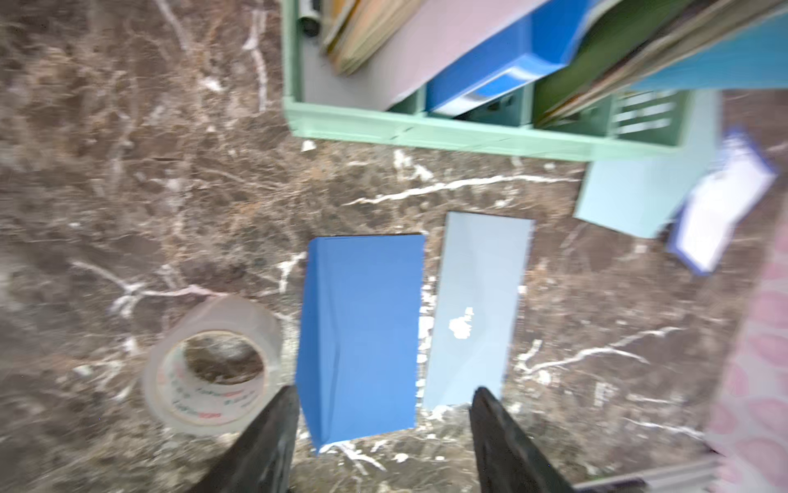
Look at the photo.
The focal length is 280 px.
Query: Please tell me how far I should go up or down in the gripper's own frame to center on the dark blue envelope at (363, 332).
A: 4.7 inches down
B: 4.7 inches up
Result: A
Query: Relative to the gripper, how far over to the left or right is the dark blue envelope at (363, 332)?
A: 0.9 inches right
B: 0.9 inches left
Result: B
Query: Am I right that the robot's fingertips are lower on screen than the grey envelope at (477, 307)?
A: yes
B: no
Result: A
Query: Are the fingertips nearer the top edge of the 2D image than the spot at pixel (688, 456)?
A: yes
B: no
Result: A
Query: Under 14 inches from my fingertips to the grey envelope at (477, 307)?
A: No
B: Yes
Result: B
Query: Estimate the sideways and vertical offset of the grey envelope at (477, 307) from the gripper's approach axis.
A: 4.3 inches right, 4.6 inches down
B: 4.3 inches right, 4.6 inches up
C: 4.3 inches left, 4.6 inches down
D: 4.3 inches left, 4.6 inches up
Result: A
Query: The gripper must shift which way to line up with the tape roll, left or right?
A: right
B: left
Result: B
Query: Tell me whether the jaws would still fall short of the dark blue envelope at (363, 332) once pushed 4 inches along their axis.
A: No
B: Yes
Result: B
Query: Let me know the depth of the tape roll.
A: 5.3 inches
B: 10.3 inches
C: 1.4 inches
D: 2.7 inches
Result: B
